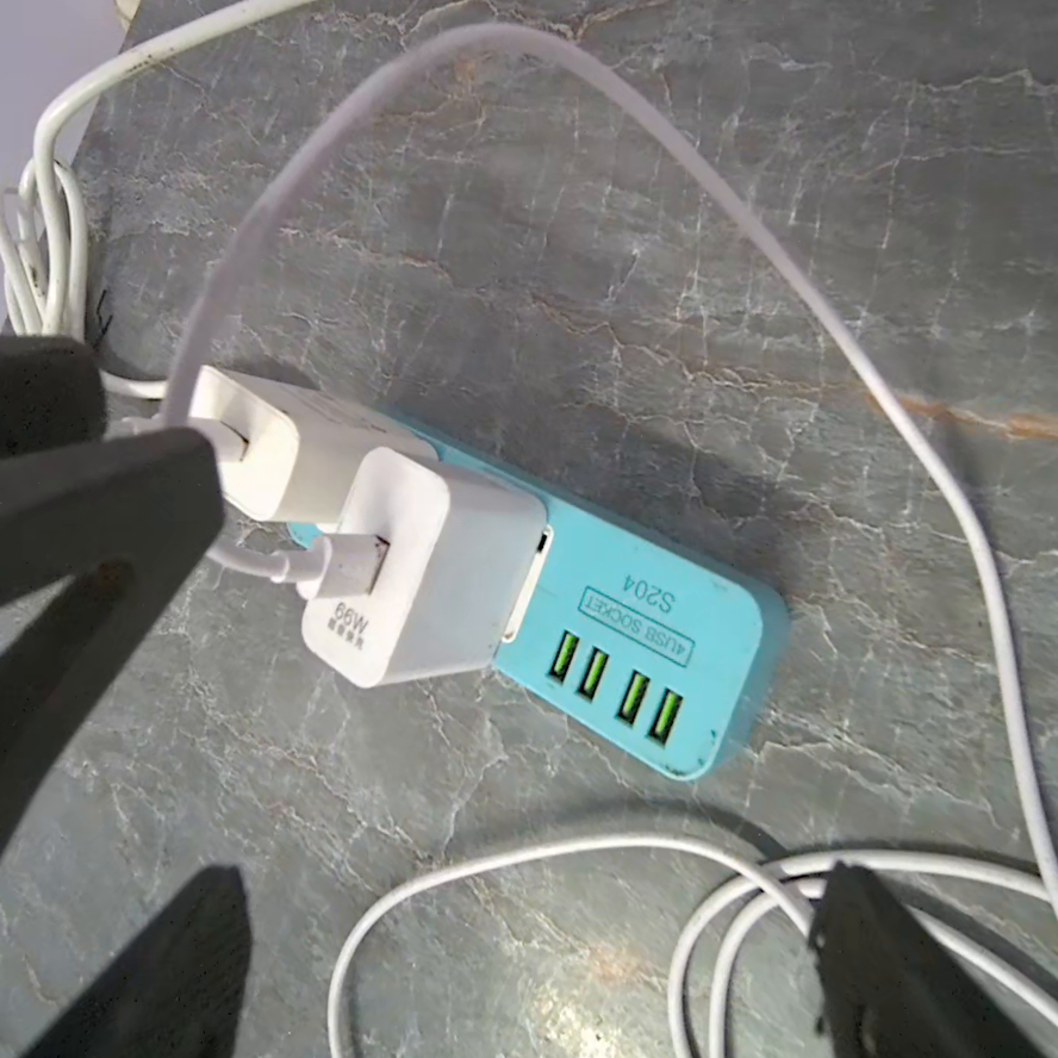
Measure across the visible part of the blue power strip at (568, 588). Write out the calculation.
Actual span ≈ 4.8 cm
Edges: (524, 686), (604, 512)
Span in pixels = √((604 − 524)² + (686 − 512)²) = 192 px
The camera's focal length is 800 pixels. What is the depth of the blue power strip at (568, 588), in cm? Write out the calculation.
Distance from the camera = focal length × actual span ÷ span in pixels = 800 × 4.8 ÷ 192 = 20.0 cm
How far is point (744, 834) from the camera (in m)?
0.212
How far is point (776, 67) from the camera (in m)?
0.233
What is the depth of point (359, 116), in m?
0.301
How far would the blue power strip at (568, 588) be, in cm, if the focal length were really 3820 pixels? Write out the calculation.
Distance from the camera = focal length × actual span ÷ span in pixels = 3820 × 4.8 ÷ 192 = 95.5 cm
